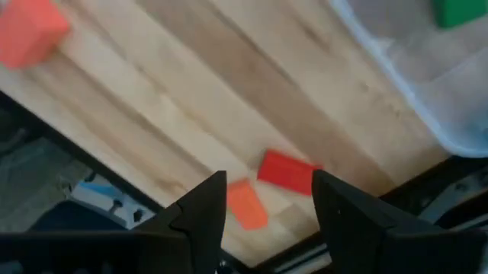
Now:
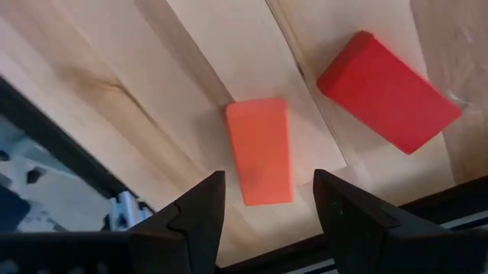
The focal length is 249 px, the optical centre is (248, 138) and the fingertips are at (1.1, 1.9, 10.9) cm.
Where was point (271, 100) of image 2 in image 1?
[242, 181]
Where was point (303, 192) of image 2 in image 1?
[275, 219]
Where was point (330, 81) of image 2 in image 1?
[262, 172]
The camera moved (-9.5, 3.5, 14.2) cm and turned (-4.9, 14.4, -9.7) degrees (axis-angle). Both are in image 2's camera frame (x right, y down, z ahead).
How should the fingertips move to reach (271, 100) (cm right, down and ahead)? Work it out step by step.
Match in image 1: (242, 181)
Lens distortion: small
With the camera's turn undone = (242, 181) rotated by (4.9, -14.4, 9.7) degrees = (173, 154)
Parallax in x = 173 - 271 = -98 px
Pixels from centre = 173 - 248 = -75 px
Depth = (focal length * move right - pixels from centre * move ahead) / parallax = (249 * (-9.5) - (-75) * 14.2) / (-98) = (-2365.5 - (-1065)) / (-98) = -1300.5 / (-98) = 13.3 cm
Right of the camera = (x - centre x) * depth / focal length = (271 - 248) * 13.3 / 249 = 1.2 cm
Down from the camera = (y - centre y) * depth / focal length = (100 - 138) * 13.3 / 249 = -2.0 cm
From the fingertips = (right, down, depth) - fingertips = (1.2, -2.0, 13.3) - (1.1, 1.9, 10.9) = (0.1, -3.9, 2.4) cm
Between the fingers? no
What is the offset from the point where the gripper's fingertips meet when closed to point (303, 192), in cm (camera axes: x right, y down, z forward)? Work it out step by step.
Match in image 1: (275, 219)
Lens distortion: small
With the camera's turn undone = (275, 219) rotated by (4.9, -14.4, 9.7) degrees = (200, 195)
Parallax in x = 200 - 303 = -103 px
Pixels from centre = 200 - 248 = -48 px
Depth = (focal length * move right - pixels from centre * move ahead) / parallax = (249 * (-9.5) - (-48) * 14.2) / (-103) = (-2365.5 - (-681.6)) / (-103) = -1683.9 / (-103) = 16.3 cm
Right of the camera = (x - centre x) * depth / focal length = (303 - 248) * 16.3 / 249 = 3.6 cm
Down from the camera = (y - centre y) * depth / focal length = (192 - 138) * 16.3 / 249 = 3.5 cm
From the fingertips = (right, down, depth) - fingertips = (3.6, 3.5, 16.3) - (1.1, 1.9, 10.9) = (2.5, 1.6, 5.4) cm
Between the fingers? no
